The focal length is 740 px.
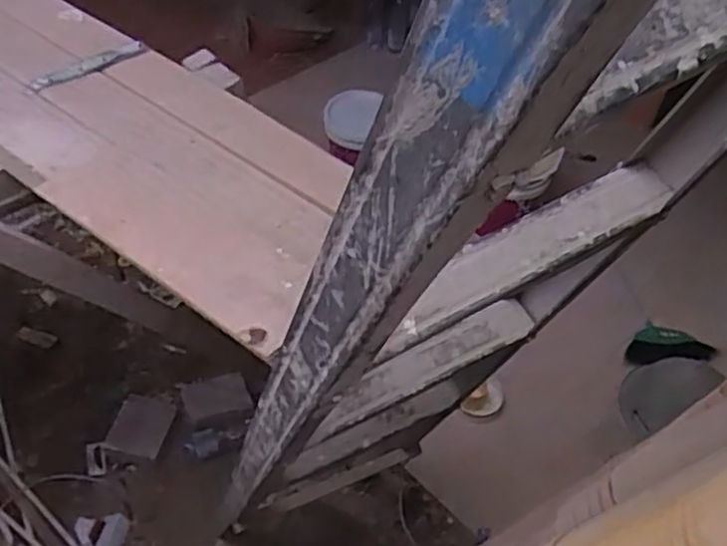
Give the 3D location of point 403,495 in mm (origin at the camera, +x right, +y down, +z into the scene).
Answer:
(113, 625, 2092)

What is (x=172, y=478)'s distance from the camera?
80.90 inches

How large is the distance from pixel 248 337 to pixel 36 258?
513 mm

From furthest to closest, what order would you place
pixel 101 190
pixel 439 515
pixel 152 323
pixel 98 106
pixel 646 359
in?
pixel 646 359 > pixel 439 515 > pixel 152 323 > pixel 98 106 > pixel 101 190

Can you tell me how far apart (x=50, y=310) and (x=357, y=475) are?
117.2cm

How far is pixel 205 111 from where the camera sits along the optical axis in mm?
1173

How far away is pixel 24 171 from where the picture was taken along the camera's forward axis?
107.1 centimetres

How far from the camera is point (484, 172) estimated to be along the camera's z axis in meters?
0.359

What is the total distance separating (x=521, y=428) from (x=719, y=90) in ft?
5.645

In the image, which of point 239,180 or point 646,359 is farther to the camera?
point 646,359

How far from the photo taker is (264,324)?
2.965 feet

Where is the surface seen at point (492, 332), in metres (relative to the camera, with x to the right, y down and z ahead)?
(0.199, 0.091, 1.149)

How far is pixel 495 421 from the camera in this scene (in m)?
2.315

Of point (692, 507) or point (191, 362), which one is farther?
point (191, 362)

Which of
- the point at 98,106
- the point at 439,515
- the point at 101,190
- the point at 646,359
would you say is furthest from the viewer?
the point at 646,359

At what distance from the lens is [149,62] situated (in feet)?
4.032

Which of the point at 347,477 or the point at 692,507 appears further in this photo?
the point at 347,477

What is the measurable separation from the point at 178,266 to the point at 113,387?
139.8cm

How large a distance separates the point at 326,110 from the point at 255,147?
143.2cm

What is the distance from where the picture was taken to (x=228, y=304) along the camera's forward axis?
3.019ft

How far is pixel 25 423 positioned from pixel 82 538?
384mm

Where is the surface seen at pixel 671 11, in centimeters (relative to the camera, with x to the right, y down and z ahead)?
(17.8, -15.1, 42.9)

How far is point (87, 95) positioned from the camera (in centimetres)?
118.0
